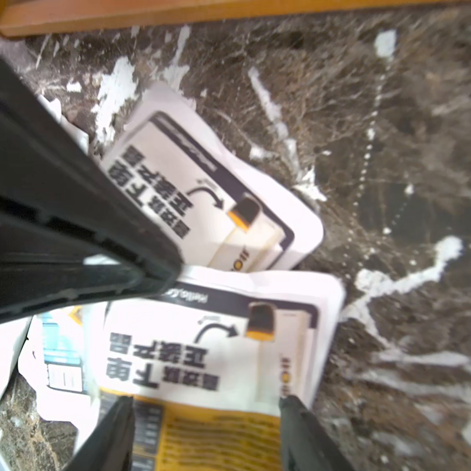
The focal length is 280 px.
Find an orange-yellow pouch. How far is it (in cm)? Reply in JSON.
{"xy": [209, 348], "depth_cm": 10.7}
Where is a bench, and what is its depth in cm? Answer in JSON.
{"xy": [459, 152], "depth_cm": 9.8}
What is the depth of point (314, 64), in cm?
12.7
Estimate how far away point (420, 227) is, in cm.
10.2
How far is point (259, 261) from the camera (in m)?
0.12
